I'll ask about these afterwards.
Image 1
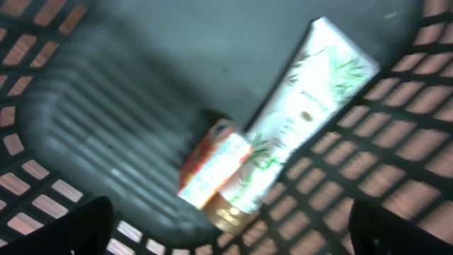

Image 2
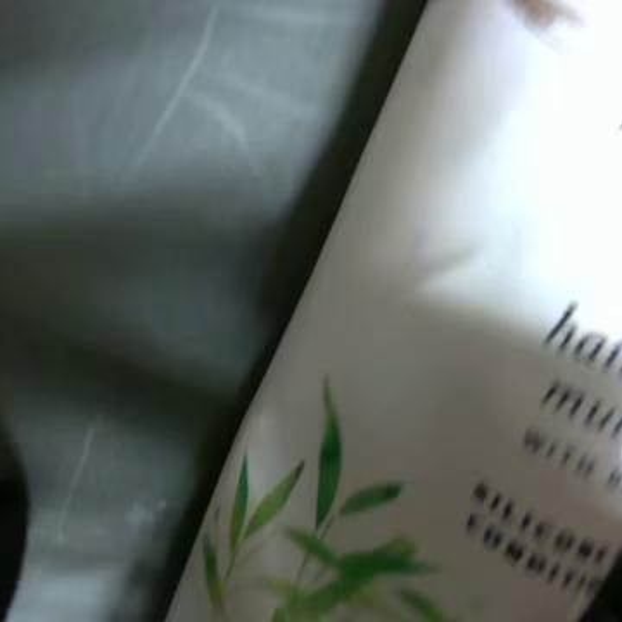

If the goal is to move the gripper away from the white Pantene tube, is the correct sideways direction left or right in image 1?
Left.
